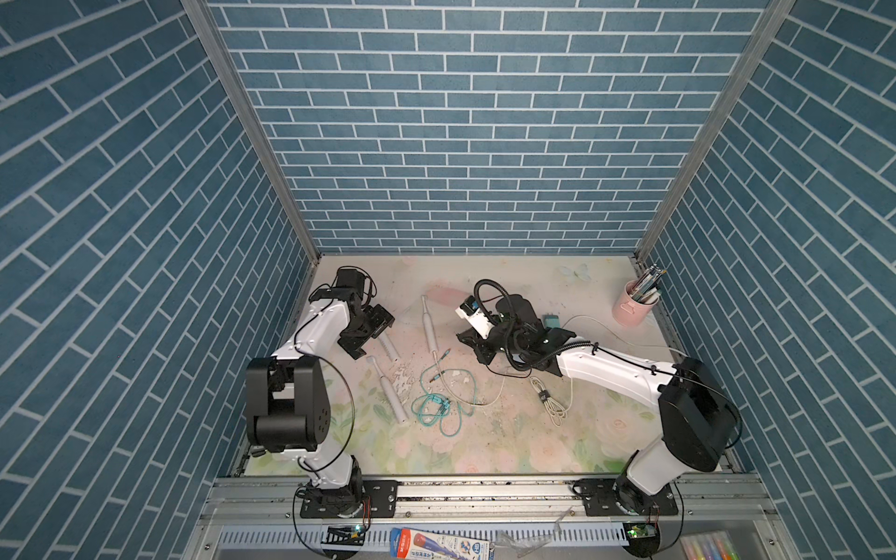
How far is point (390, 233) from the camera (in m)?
1.20
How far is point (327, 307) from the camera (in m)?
0.61
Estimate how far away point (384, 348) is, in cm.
98.9
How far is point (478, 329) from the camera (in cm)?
73.9
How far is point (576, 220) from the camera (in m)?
1.16
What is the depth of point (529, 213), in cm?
113.8
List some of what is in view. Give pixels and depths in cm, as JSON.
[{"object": "pink pen holder cup", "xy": [626, 311], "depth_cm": 100.2}, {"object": "teal coiled charging cable", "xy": [427, 407], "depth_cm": 88.8}]
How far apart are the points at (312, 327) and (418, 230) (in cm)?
69.4
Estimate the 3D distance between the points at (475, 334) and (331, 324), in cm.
30.6
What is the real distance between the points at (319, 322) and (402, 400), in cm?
41.2
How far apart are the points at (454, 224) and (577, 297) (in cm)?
47.7
